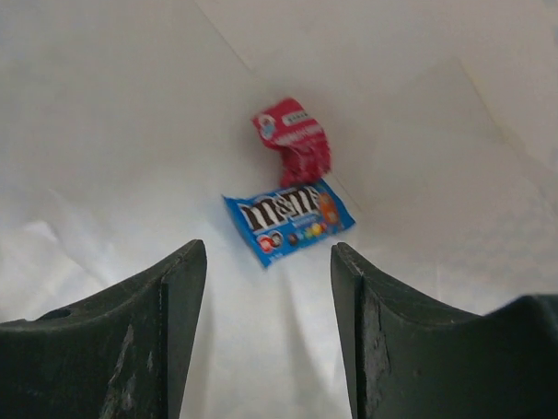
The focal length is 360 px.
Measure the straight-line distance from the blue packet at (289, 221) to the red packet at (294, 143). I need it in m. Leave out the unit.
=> 0.069
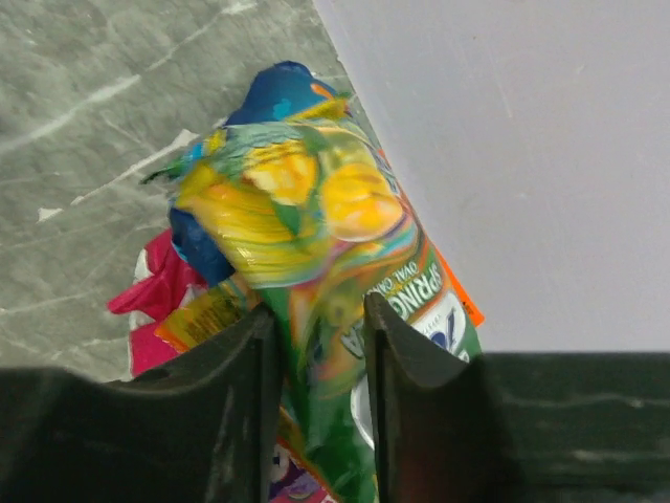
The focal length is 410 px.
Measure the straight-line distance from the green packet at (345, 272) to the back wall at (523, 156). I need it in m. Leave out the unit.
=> 0.239
